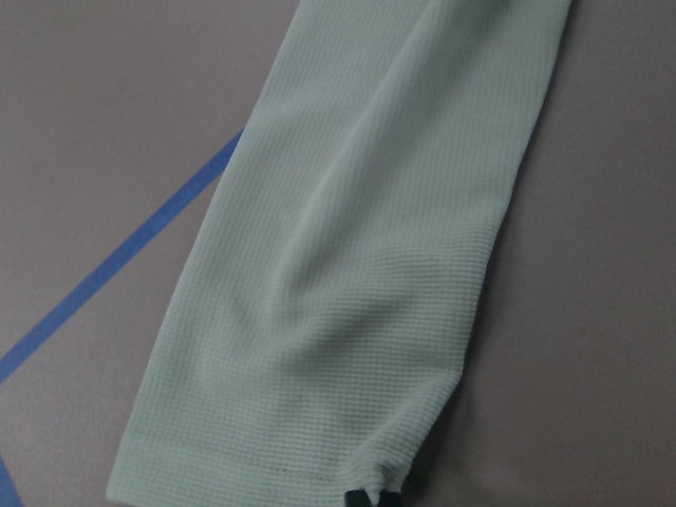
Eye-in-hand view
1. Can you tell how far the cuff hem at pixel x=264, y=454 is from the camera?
About 0.181 m from the camera.
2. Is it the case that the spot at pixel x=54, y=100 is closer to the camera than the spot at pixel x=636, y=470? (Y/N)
N
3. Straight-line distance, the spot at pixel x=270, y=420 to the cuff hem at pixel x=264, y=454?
roughly 0.012 m
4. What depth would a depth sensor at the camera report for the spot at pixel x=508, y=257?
It's roughly 0.183 m from the lens.
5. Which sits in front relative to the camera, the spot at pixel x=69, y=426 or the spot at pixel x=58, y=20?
the spot at pixel x=69, y=426
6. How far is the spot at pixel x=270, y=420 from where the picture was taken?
About 0.183 m.
